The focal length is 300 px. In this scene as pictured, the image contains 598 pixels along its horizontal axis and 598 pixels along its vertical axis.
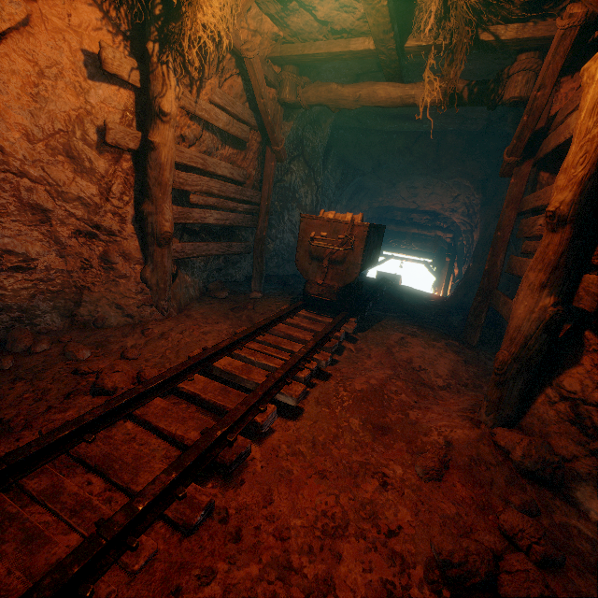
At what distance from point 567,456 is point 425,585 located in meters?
1.50

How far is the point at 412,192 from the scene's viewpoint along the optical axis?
1154cm

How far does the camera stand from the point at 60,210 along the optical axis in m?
3.30

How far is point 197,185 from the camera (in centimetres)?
458

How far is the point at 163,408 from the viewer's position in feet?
6.97

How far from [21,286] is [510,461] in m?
4.88

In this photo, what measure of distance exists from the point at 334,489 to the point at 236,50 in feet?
18.2

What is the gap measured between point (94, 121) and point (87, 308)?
2.13 meters

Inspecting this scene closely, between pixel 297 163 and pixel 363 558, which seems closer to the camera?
pixel 363 558

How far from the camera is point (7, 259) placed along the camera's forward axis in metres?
3.06

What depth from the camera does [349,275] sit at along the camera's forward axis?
13.9 ft

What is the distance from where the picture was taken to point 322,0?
4.02 meters

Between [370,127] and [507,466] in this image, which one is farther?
[370,127]

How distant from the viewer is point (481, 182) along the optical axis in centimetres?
939

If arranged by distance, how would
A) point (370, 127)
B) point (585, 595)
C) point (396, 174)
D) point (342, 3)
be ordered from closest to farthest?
1. point (585, 595)
2. point (342, 3)
3. point (370, 127)
4. point (396, 174)

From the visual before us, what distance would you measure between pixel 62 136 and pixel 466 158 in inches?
382

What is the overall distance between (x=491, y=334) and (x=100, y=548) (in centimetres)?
624

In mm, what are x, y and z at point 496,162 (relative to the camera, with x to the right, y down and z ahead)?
(5695, -3945, 8617)

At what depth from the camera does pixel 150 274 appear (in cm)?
390

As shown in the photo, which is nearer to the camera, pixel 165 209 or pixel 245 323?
pixel 165 209

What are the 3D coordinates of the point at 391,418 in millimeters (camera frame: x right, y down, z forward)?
(833, 1079, 2707)

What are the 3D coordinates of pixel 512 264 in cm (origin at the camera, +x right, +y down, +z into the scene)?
(283, -45, 396)

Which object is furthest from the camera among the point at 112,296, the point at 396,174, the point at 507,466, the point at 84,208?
the point at 396,174
